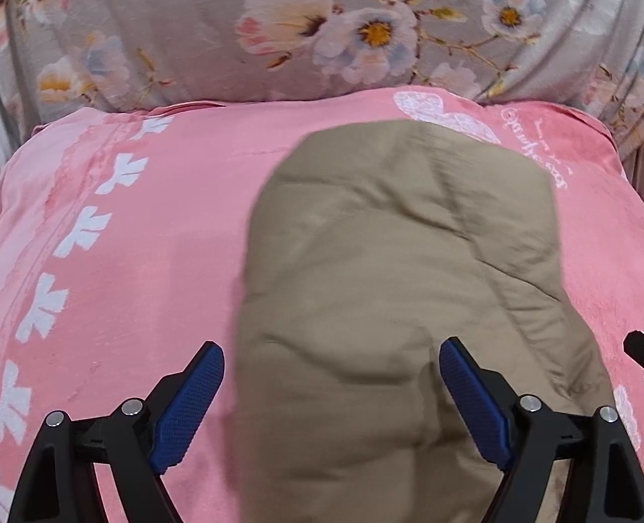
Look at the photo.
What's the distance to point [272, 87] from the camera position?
Around 57.5 cm
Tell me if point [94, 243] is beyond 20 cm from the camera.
Yes
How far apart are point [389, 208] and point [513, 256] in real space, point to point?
Around 7.3 cm
